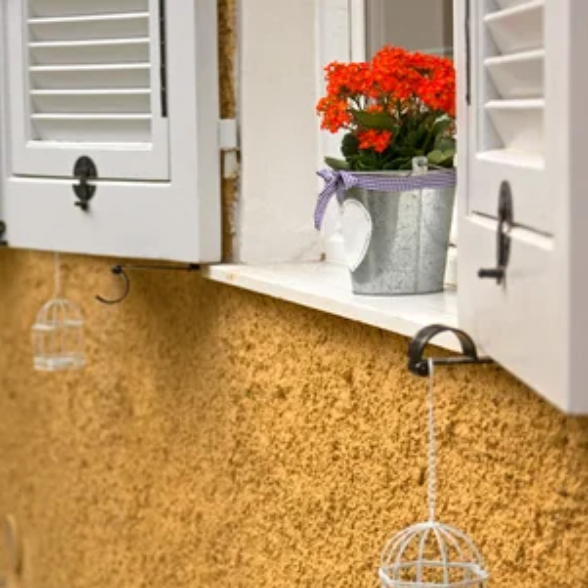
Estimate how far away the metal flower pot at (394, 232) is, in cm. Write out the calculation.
Opposite edges: (398, 171), (398, 295)
Actual size ≈ 17.3 cm
Apparent size = 295 − 171 = 124 px
Focal length ≈ 1990 px
Depth = focal length × actual size ÷ apparent size = 1990 × 17.3 ÷ 124 = 277.6 cm
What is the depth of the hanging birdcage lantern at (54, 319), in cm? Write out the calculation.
Opposite edges: (55, 253), (58, 370)
Actual size ≈ 27.5 cm
Apparent size = √((58 − 55)² + (370 − 253)²) = 117 px
Depth = focal length × actual size ÷ apparent size = 1990 × 27.5 ÷ 117 = 467.7 cm
